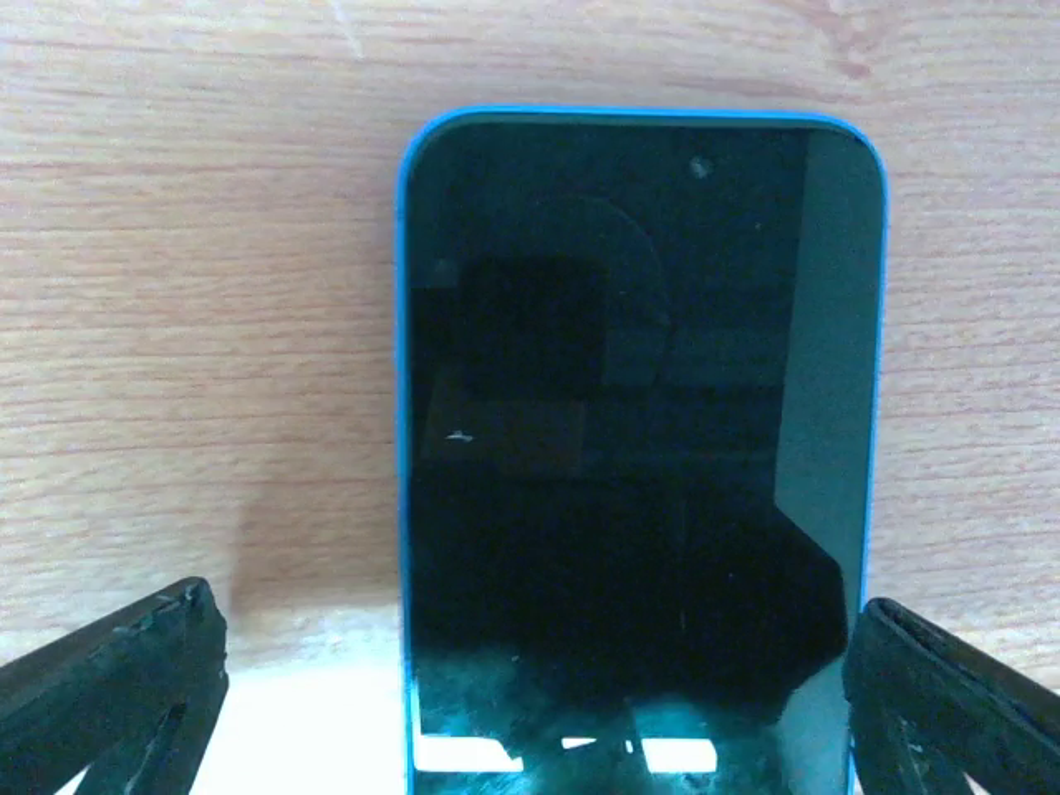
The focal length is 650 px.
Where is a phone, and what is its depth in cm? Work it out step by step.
Location: (638, 290)
Edge pixels: (398, 451), (872, 451)
Size in pixels = 872 - 398 = 474 px
Actual size ≈ 7.2 cm
Distance from the camera = focal length * actual size / size in pixels = 650 * 7.2 / 474 = 9.9 cm
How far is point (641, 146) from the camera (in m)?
0.092
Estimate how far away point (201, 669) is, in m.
0.090
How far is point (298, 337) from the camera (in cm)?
9.9
